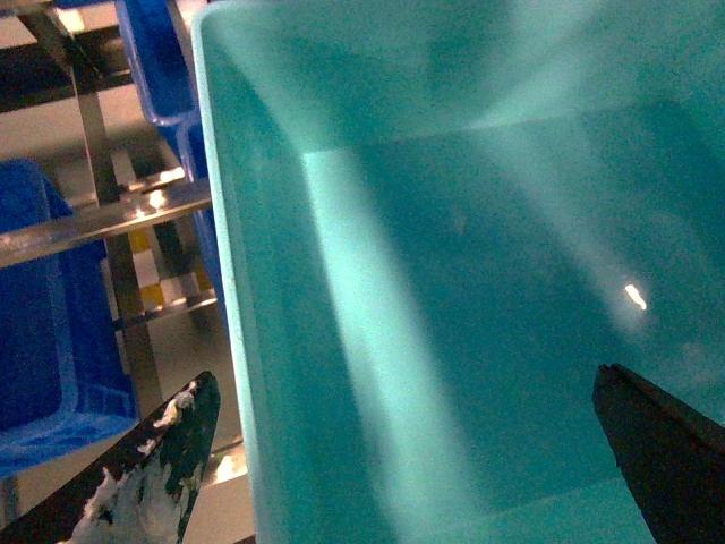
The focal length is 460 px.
Q: Give me the range from the camera to the bin at [454, 227].
A: 27.2 centimeters.
Q: Estimate, in the real 3D scene, the distance from point [640, 58] to the bin at [454, 227].
A: 14.2 centimeters.
Q: How far away from the viewer does point [470, 158] sit?
A: 28.9 centimeters.
Q: What's the depth of point [622, 425] in this frame?
A: 9.3 centimeters.
Q: Point [279, 185] vs point [496, 494], which is nearer the lens?
A: Point [496, 494].
Q: What's the straight distance from point [496, 494] over to point [470, 158]?
A: 19.4 centimeters.
Q: the depth at point [640, 58]?
A: 26.0 centimeters.
